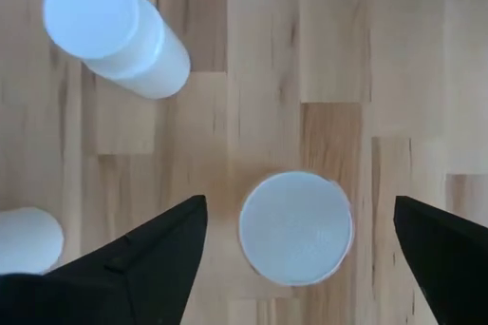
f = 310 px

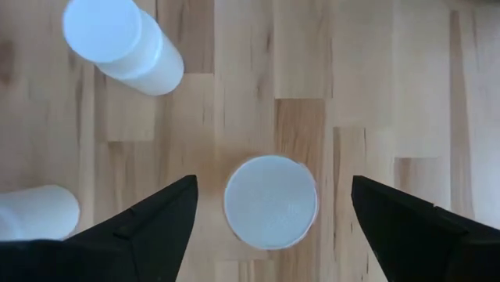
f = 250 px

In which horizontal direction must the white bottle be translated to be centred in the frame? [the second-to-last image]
Right.
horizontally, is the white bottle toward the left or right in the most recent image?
Left.
